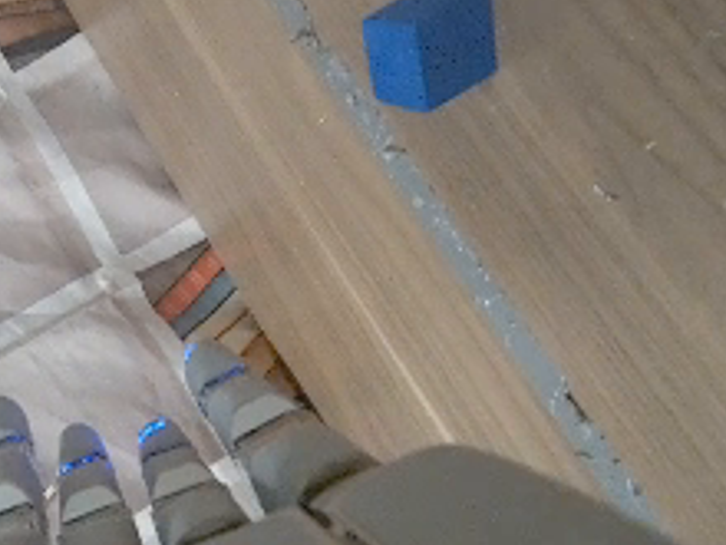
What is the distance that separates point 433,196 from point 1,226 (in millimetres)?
364

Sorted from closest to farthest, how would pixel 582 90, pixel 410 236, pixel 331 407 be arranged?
pixel 582 90
pixel 410 236
pixel 331 407

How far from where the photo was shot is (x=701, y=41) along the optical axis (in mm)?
214

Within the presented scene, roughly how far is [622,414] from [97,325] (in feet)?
1.15

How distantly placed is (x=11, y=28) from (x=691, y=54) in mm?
535

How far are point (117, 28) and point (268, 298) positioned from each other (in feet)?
0.68

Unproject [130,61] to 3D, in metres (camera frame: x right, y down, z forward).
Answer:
(-0.163, -0.141, 0.532)

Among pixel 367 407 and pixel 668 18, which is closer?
pixel 668 18

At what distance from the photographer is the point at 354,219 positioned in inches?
14.83

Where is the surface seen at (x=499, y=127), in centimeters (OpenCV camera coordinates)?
(3.8, -4.0, 27.5)

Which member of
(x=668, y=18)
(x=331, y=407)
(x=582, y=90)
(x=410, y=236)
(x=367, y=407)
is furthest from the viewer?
(x=331, y=407)

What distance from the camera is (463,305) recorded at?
1.100ft

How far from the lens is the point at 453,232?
317mm

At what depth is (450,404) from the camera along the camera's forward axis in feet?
1.25

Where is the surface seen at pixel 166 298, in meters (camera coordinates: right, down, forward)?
(-0.141, 0.015, 0.546)

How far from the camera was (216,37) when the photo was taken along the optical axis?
1.341ft

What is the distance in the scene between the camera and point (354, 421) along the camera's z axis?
1.609 feet

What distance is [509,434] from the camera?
0.35 metres

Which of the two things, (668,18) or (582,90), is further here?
(582,90)

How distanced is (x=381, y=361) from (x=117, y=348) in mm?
198

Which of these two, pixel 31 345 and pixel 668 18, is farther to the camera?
pixel 31 345

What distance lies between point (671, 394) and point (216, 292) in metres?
0.35

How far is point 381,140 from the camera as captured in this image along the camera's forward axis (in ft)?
1.07
